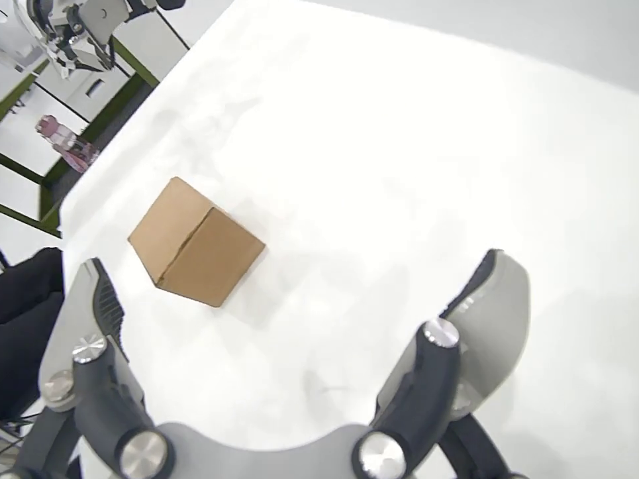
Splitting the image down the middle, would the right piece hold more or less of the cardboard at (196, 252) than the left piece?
Less

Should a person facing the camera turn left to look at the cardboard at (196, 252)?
No

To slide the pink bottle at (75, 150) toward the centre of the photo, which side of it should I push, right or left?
Left

